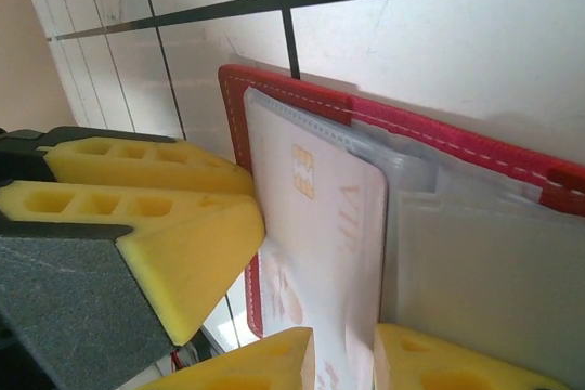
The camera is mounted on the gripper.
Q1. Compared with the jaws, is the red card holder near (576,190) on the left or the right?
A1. right

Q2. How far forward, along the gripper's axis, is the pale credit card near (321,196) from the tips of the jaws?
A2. 1.9 centimeters

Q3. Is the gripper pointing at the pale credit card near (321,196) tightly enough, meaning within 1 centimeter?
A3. no

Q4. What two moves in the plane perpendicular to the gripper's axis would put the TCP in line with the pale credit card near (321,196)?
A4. left: 0.5 centimeters; up: 2.7 centimeters

